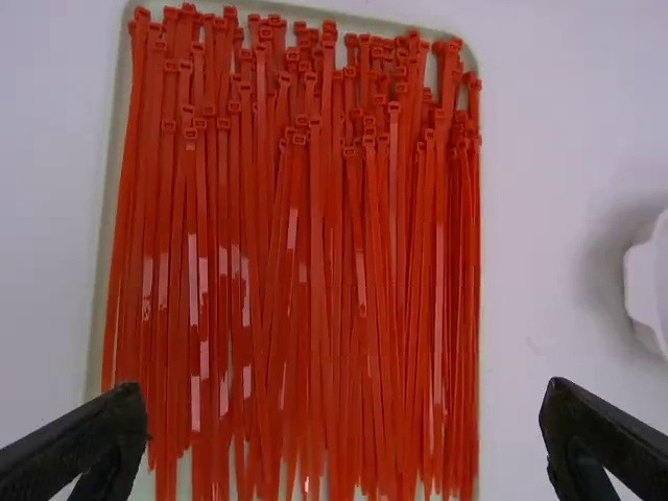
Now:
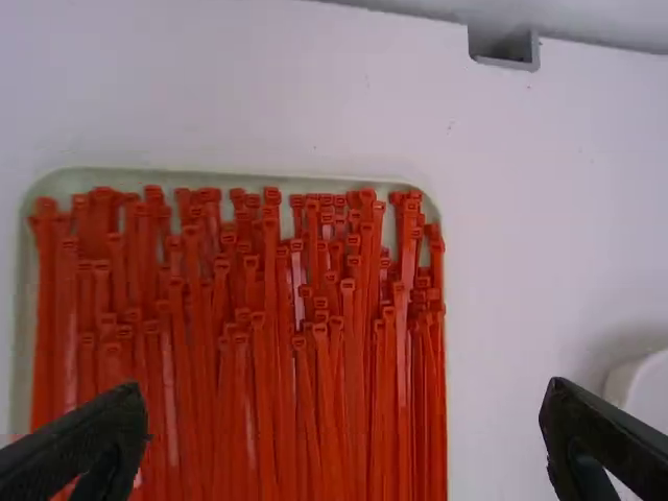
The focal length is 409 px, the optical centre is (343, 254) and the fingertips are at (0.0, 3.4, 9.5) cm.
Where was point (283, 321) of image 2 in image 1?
[336, 133]
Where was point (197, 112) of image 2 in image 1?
out of view
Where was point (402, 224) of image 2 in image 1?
[443, 67]
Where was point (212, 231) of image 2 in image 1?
[278, 51]
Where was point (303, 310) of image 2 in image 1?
[352, 131]
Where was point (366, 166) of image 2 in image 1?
[414, 16]
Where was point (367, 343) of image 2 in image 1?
[410, 162]
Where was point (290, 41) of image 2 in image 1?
out of view
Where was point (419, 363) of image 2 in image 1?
[455, 185]
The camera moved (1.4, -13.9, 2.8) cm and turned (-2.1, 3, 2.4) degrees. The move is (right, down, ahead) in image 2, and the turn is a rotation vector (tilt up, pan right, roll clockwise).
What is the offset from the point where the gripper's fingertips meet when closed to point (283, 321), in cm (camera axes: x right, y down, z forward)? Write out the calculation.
Same point in image 1: (336, 133)
Lens distortion: small
Corrected for the turn = (336, 133) rotated by (2.1, -3, -2.4) degrees = (309, 117)
Shift in y = 117 - 321 = -204 px
Pixels from centre = 117 - 254 = -137 px
Depth = (focal length × move down - pixels from centre × move ahead) / shift = (409 × (-13.9) - (-137) × 2.8) / (-204) = (-5685.1 - (-383.6)) / (-204) = -5301.5 / (-204) = 26.0 cm
Right of the camera = (x - centre x) × depth / focal length = (283 - 343) × 26.0 / 409 = -3.8 cm
Down from the camera = (y - centre y) × depth / focal length = (321 - 254) × 26.0 / 409 = 4.3 cm
From the fingertips = (right, down, depth) - fingertips = (-3.8, 4.3, 26.0) - (0.0, 3.4, 9.5) = (-3.8, 0.9, 16.5) cm
Between the fingers? no
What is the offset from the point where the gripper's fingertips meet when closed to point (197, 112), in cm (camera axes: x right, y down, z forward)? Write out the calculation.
Same point in image 1: out of view, so can't triangulate
Depth by eye ≈ 26.6 cm
Right of the camera = (x - centre x) × depth / focal length = (197 - 343) × 26.6 / 409 = -9.5 cm
Down from the camera = (y - centre y) × depth / focal length = (112 - 254) × 26.6 / 409 = -9.2 cm
From the fingertips = (right, down, depth) - fingertips = (-9.5, -9.2, 26.6) - (0.0, 3.4, 9.5) = (-9.5, -12.6, 17.1) cm
Between the fingers? no
